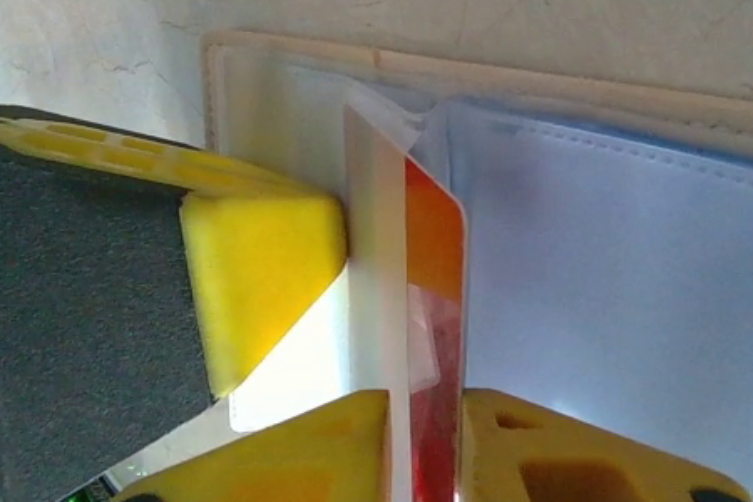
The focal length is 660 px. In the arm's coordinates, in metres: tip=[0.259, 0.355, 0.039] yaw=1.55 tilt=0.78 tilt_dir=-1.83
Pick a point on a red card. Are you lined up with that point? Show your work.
Red card: at (437, 260)
Going straight down, the gripper lands at: (501, 372)
Offset right in the image ≈ -0.007 m
Offset up in the image ≈ 0.020 m
Image right, in the arm's axes = (cos(yaw), sin(yaw)) = (cos(1.55), sin(1.55)) = (0.021, 1.000)
Image up, in the arm's axes = (-sin(yaw), cos(yaw)) = (-1.000, 0.021)
Move = offset right × image right + offset up × image up = -0.007 × (0.021, 1.000) + 0.020 × (-1.000, 0.021) = (-0.020, -0.007) m
Goal = tip + move = (0.259, 0.355) + (-0.020, -0.007) = (0.239, 0.348) m
Distance to move = √((-0.020)² + (-0.007)²) = 0.021 m
Lined up (within 0.02 m)? 0.021 ≥ 0.02, so no
